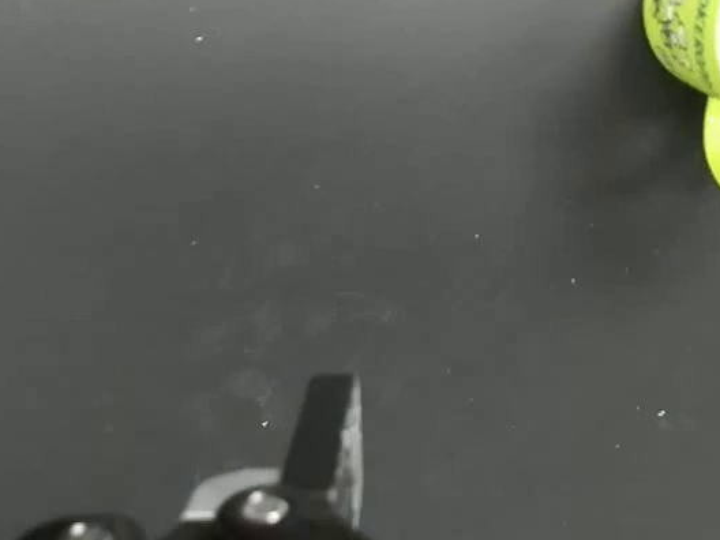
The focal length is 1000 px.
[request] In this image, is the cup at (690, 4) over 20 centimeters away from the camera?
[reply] Yes.
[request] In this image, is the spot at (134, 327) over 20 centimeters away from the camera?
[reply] Yes.
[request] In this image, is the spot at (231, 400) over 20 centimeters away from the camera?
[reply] Yes.
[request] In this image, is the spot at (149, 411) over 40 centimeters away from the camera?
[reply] Yes.
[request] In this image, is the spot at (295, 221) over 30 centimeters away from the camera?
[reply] Yes.
